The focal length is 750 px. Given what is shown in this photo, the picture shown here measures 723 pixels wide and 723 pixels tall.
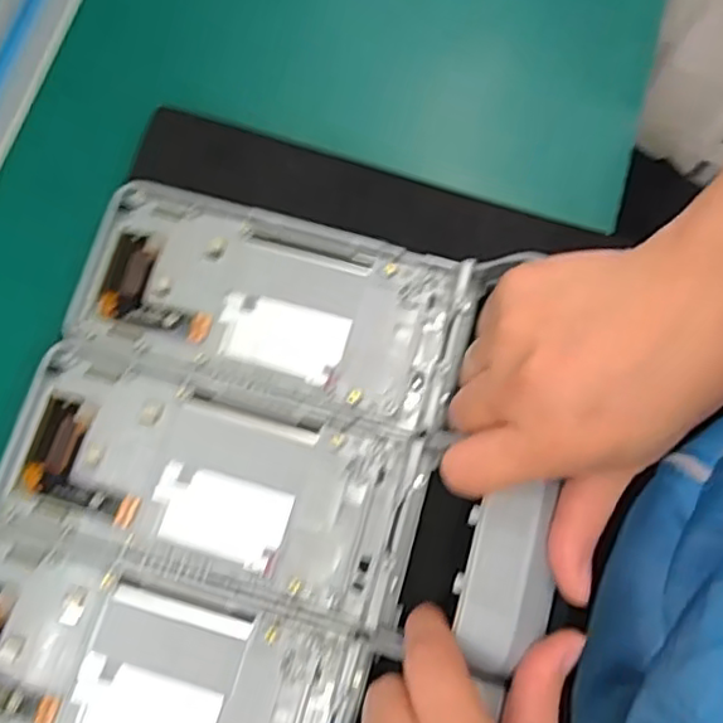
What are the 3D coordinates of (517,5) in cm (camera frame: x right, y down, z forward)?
(9.3, -21.4, 44.8)

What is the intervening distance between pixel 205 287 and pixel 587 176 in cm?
30.4

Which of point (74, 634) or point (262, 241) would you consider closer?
point (74, 634)

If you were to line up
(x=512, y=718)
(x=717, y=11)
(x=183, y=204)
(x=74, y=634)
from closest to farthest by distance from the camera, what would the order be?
(x=512, y=718) → (x=74, y=634) → (x=183, y=204) → (x=717, y=11)

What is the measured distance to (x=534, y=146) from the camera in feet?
1.670

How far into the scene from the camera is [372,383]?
33.2 cm

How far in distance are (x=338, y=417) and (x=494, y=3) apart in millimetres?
283

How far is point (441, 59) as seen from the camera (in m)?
0.472

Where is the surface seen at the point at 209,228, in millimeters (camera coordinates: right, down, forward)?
(-70, -62, 347)

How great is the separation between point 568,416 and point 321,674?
0.479ft

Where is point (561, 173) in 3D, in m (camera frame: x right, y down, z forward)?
(0.138, -0.130, 0.517)

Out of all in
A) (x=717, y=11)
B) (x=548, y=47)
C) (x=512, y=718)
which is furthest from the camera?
(x=548, y=47)

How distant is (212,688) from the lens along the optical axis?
29.9 cm

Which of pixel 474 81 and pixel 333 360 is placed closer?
pixel 333 360

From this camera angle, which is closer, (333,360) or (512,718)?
(512,718)

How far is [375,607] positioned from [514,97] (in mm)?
344

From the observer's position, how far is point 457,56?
47.1 centimetres

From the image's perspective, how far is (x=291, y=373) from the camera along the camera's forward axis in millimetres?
332

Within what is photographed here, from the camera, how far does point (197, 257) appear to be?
344 mm

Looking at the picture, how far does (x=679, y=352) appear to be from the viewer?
0.253 m

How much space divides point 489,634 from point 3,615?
19.3cm

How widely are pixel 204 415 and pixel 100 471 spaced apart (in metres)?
0.049

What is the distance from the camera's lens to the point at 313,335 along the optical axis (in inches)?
13.31
